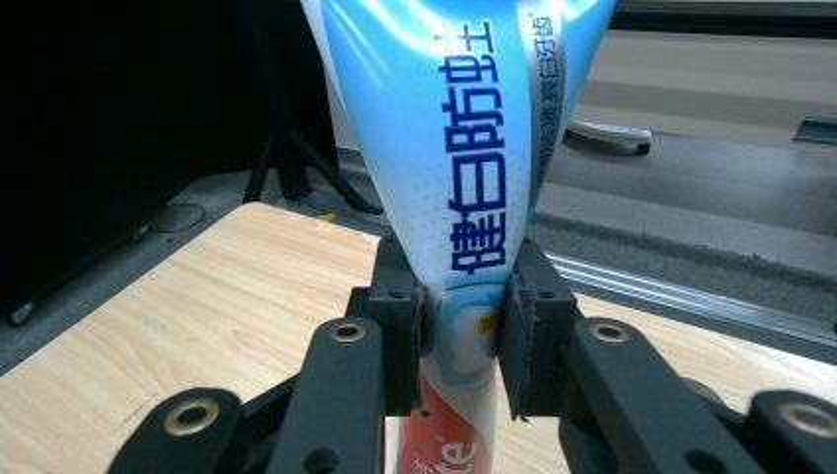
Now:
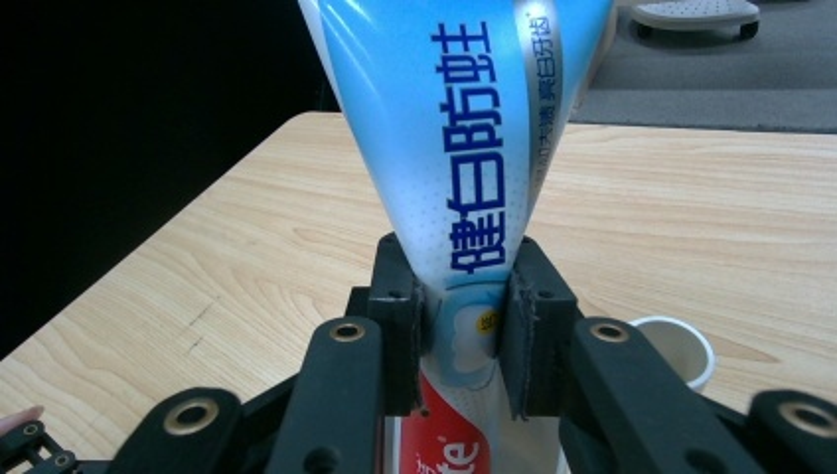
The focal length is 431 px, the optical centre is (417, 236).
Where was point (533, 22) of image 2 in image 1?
moved
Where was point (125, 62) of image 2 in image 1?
[64, 89]
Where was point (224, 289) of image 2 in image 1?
[161, 386]
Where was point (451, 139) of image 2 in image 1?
moved
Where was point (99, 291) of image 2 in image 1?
[25, 372]
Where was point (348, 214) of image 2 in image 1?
[284, 323]
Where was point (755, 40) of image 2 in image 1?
[646, 158]
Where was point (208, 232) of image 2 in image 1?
[148, 320]
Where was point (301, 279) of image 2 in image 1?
[235, 385]
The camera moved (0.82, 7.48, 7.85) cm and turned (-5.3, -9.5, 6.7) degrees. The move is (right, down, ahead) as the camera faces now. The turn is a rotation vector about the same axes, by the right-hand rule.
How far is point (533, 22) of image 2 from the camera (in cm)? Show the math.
Same point in image 1: it moved, so can't triangulate
Estimated depth ≈ 6.8 cm
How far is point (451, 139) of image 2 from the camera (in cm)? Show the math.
Same point in image 1: it moved, so can't triangulate
Estimated depth ≈ 7.1 cm
